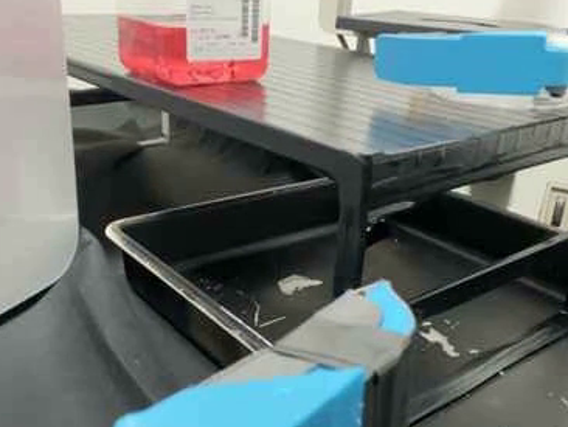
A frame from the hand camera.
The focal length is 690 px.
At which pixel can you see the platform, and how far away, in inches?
x=329, y=103, 15 in
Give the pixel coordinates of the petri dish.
Petri dish not visible.
